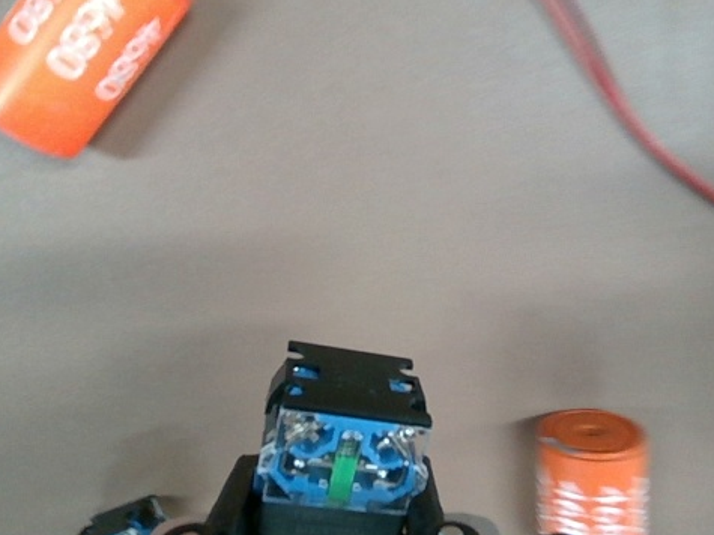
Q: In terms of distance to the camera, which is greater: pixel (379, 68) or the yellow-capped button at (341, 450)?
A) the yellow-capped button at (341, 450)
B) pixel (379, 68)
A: B)
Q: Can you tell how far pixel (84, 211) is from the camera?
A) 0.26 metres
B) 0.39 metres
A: A)
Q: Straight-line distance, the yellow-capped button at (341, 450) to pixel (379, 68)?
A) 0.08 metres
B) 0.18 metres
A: B)
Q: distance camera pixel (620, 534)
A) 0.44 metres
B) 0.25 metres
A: B)
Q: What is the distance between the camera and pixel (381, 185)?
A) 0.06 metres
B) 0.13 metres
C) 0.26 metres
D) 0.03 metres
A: C)
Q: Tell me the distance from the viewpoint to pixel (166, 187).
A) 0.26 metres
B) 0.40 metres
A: A)
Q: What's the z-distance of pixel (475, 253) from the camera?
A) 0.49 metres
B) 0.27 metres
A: B)
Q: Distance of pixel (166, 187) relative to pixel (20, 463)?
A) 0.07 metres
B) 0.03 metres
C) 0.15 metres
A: C)
